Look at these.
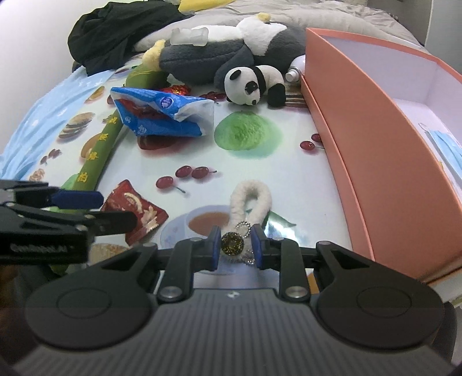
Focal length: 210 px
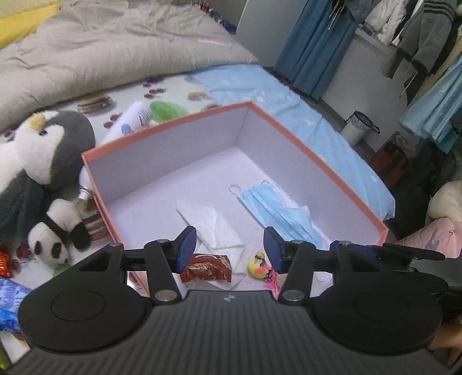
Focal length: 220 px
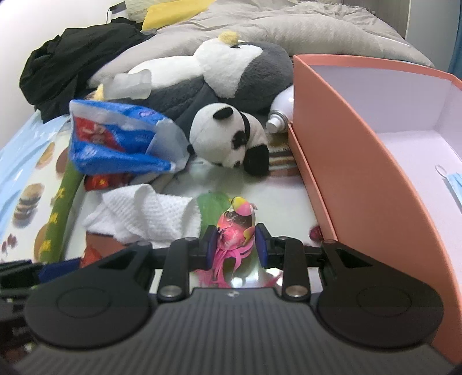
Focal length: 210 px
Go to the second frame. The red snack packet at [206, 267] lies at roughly 25.3 centimetres from the camera.
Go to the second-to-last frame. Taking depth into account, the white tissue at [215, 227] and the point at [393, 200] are 67.7 centimetres apart.
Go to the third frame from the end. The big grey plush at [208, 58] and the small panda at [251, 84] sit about 9.8 centimetres from each other.
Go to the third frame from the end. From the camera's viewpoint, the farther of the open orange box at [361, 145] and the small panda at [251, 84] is the small panda.
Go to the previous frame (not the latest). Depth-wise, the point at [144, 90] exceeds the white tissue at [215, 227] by 19.3 centimetres.
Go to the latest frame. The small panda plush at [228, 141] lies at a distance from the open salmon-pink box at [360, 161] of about 11.6 centimetres.
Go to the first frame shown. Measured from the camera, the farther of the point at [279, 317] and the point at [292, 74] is the point at [292, 74].
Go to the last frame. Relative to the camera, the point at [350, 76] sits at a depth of 19.8 centimetres.
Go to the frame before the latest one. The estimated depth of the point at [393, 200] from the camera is 61.0 centimetres.
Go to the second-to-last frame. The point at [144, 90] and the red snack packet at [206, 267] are 47.0 centimetres apart.
